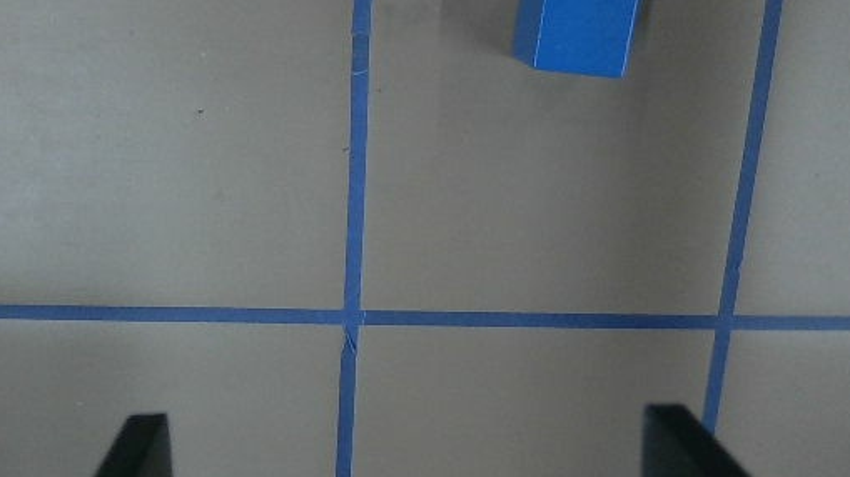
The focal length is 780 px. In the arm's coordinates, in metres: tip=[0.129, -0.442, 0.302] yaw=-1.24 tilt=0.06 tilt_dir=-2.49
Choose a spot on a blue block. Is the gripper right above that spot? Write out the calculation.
Blue block: at (576, 20)
Going straight down, the gripper lands at: (355, 158)
Offset right in the image ~ 0.115 m
Offset up in the image ~ 0.078 m
Image right, in the arm's axes = (cos(yaw), sin(yaw)) = (cos(-1.24), sin(-1.24)) = (0.325, -0.946)
Image up, in the arm's axes = (-sin(yaw), cos(yaw)) = (0.946, 0.325)
Move = offset right * image right + offset up * image up = 0.115 * (0.325, -0.946) + 0.078 * (0.946, 0.325) = (0.111, -0.083) m
New position = tip + move = (0.129, -0.442) + (0.111, -0.083) = (0.240, -0.525) m
Distance to move = sqrt(0.111**2 + (-0.083)**2) = 0.139 m
Lined up (within 0.02 m)? 0.139 >= 0.02, so no
